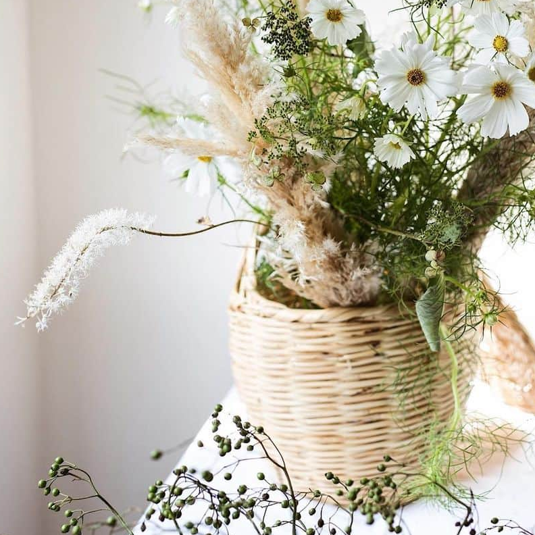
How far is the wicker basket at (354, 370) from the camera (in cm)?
75.6
